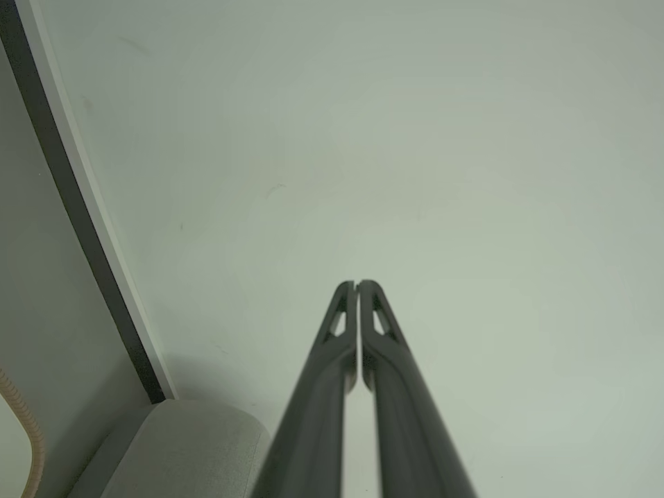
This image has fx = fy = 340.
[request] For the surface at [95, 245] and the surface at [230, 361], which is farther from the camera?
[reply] The surface at [230, 361].
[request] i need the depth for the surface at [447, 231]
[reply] About 0.59 meters.
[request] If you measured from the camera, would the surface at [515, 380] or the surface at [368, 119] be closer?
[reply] The surface at [368, 119].
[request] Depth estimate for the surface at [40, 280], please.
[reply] About 0.56 meters.
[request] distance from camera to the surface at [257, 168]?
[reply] About 0.56 meters.
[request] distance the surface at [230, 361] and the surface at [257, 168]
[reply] About 0.46 meters.
